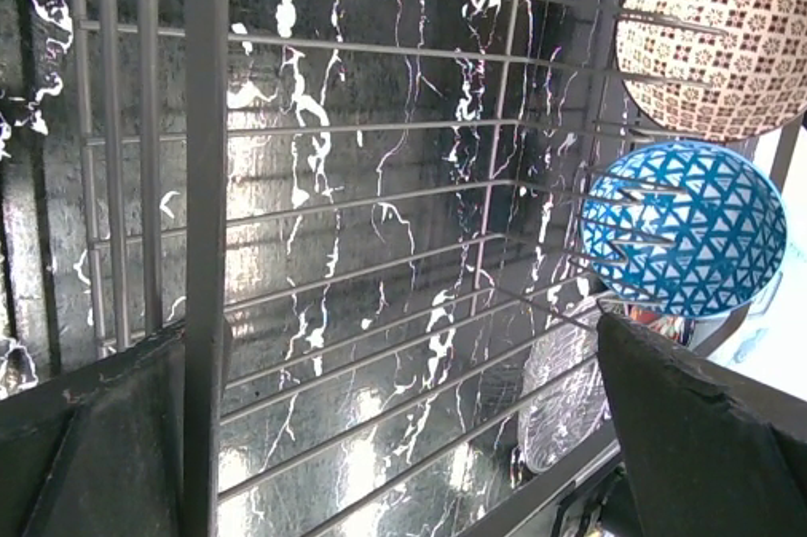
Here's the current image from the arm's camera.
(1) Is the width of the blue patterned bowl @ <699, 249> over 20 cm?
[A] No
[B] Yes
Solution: A
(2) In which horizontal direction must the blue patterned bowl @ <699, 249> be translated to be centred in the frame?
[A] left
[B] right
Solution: A
